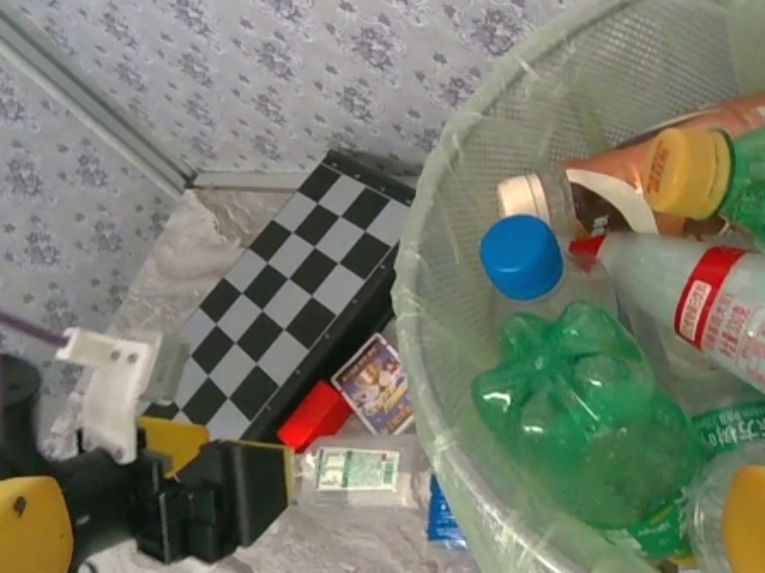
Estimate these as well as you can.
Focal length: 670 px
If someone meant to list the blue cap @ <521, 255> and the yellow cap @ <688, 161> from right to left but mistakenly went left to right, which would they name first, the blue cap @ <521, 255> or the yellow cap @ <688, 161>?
The blue cap
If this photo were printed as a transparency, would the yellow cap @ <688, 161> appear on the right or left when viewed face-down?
Left
